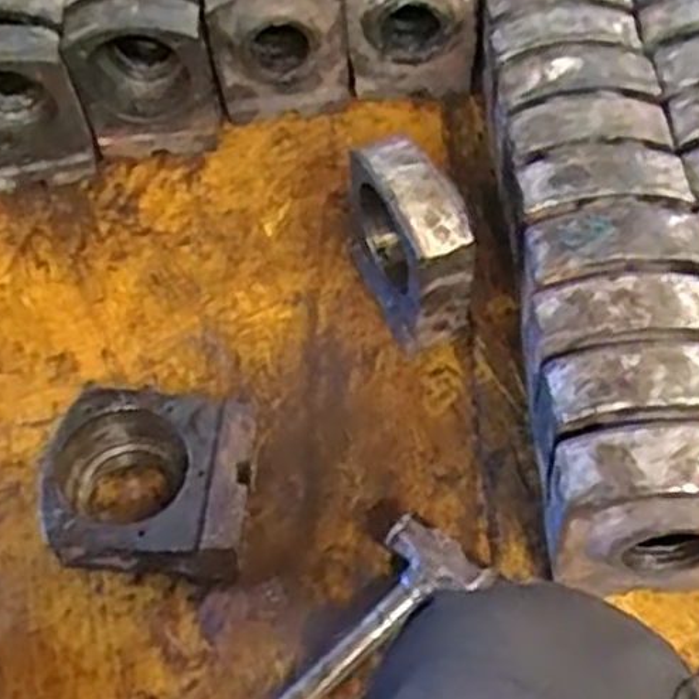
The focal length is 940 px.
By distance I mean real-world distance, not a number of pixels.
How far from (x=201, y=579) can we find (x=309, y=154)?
20.86 inches

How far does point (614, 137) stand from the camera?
0.899 metres

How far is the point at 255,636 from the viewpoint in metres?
0.849

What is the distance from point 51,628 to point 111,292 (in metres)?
0.357

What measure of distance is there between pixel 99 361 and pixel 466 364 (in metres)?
0.388

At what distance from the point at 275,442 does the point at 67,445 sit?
0.668ft

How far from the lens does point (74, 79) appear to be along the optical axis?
951mm

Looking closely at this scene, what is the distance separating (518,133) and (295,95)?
0.998 feet

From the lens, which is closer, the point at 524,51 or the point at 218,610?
the point at 218,610

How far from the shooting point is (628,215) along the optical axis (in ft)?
2.763

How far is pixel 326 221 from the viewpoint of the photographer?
3.562 ft

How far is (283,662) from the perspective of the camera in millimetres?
834

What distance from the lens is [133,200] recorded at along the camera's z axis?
1.070 metres

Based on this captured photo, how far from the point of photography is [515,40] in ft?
3.214

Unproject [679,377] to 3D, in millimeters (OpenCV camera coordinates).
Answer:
(265, 22, 751)

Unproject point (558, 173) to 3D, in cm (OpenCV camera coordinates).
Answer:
(19.5, -16.5, 87.6)

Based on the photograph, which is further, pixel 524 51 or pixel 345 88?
pixel 345 88

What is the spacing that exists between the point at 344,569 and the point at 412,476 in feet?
0.381

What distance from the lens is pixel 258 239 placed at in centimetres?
107.1

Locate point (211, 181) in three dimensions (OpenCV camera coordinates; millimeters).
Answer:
(-159, -193, 1083)

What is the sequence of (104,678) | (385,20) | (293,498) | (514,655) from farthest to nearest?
(385,20) > (293,498) > (104,678) > (514,655)

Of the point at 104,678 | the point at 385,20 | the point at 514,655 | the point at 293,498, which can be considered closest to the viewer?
the point at 514,655

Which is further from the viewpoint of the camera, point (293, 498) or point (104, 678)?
point (293, 498)
